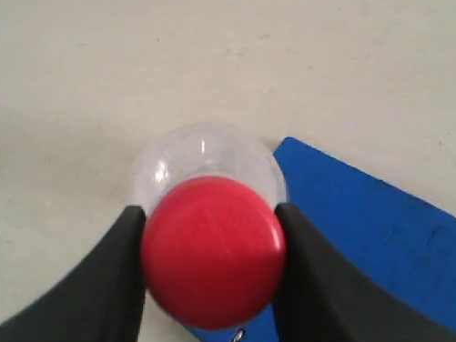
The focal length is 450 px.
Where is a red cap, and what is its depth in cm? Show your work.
Position in the image: (213, 243)
Opposite edges: (194, 325), (232, 180)
Apparent span = √((232 - 194)² + (325 - 180)²) = 150 px
Actual span ≈ 3.2 cm
Depth = focal length × actual span / apparent span = 450 × 3.2 / 150 = 9.6 cm
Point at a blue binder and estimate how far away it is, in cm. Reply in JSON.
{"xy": [429, 258], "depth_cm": 27.5}
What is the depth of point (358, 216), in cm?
30.0
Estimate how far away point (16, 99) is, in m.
0.450
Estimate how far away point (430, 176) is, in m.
0.316
